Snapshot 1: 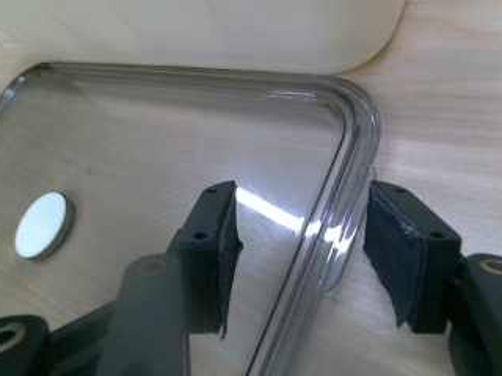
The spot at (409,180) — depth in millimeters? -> 112
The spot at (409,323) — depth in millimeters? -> 74
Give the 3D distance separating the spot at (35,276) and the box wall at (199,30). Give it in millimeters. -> 145
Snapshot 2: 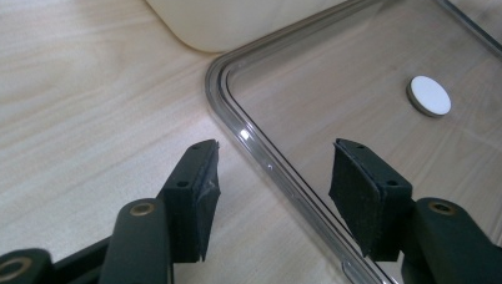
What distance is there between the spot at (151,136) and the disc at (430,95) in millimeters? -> 207
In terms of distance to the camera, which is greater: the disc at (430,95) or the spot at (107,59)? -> disc at (430,95)
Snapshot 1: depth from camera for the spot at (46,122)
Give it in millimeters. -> 240
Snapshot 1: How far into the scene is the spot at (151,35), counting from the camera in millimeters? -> 168
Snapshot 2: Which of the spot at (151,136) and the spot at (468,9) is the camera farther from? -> spot at (468,9)
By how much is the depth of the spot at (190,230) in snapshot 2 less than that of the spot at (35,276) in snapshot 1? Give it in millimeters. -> 105
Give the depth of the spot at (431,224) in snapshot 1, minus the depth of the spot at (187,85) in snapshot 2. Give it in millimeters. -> -83
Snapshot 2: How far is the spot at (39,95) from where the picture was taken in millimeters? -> 128
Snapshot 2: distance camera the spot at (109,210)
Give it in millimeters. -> 116
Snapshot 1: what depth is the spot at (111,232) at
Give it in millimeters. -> 165
